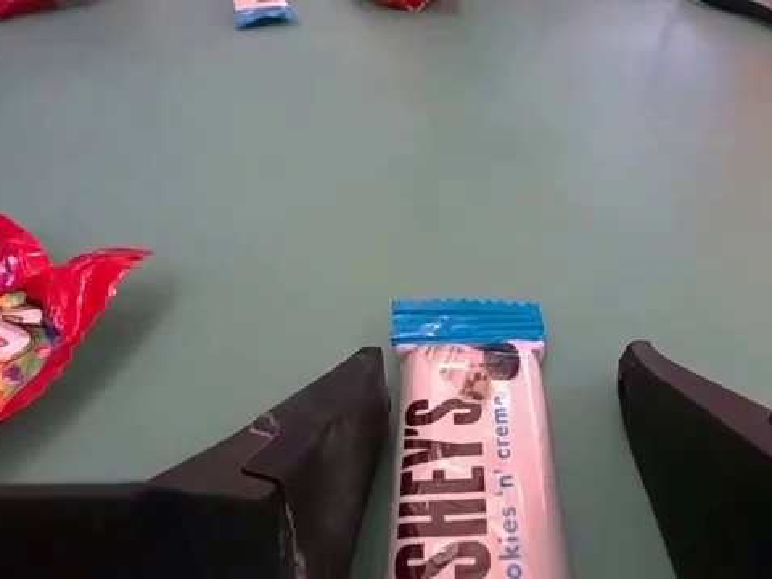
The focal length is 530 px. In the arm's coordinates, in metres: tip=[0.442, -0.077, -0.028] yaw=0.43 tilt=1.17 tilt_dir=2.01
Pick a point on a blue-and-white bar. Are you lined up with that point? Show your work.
Blue-and-white bar: at (468, 443)
Where the gripper would land if it went straight down: (512, 377)
Gap right in the picture ≈ -0.009 m
Gap up in the picture ≈ -0.017 m
Picture right, in the arm's axes = (cos(yaw), sin(yaw)) = (cos(0.43), sin(0.43)) = (0.909, 0.417)
Picture up, in the arm's axes = (-sin(yaw), cos(yaw)) = (-0.417, 0.909)
Move = gap right × picture right + gap up × picture up = -0.009 × (0.909, 0.417) + (-0.017) × (-0.417, 0.909) = (-0.001, -0.019) m
Target = tip + move = (0.442, -0.077) + (-0.001, -0.019) = (0.441, -0.096) m
Length of the move = √((-0.001)² + (-0.019)²) = 0.019 m
Lined up (within 0.02 m)? 0.019 < 0.02, so yes
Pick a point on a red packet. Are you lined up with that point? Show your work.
Red packet: at (8, 322)
Where the gripper would land if it went straight down: (512, 377)
Gap right in the picture ≈ -0.101 m
Gap up in the picture ≈ 0.005 m
Picture right, in the arm's axes = (cos(yaw), sin(yaw)) = (cos(0.43), sin(0.43)) = (0.909, 0.417)
Picture up, in the arm's axes = (-sin(yaw), cos(yaw)) = (-0.417, 0.909)
Move = gap right × picture right + gap up × picture up = -0.101 × (0.909, 0.417) + 0.005 × (-0.417, 0.909) = (-0.094, -0.038) m
Target = tip + move = (0.442, -0.077) + (-0.094, -0.038) = (0.348, -0.115) m
Length of the move = √((-0.094)² + (-0.038)²) = 0.101 m
Lined up (within 0.02 m)? 0.101 ≥ 0.02, so no
